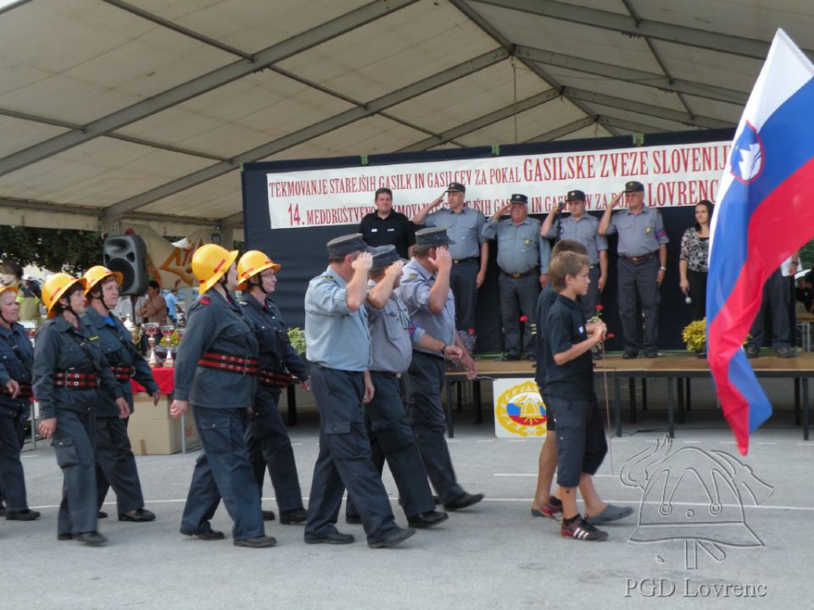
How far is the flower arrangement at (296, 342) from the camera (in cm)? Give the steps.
Edges: (297, 327), (300, 355)
True size ≈ 32.2 cm
Size in the image = √((300 − 297)² + (355 − 327)²) = 28 px
Focal length ≈ 1030 px
Depth = focal length × true size ÷ size in the image = 1030 × 32.2 ÷ 28 = 1184.5 cm
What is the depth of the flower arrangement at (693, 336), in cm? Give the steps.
Edges: (694, 320), (694, 353)
True size ≈ 35.2 cm
Size in the image = 353 − 320 = 33 px
Depth = focal length × true size ÷ size in the image = 1030 × 35.2 ÷ 33 = 1098.7 cm
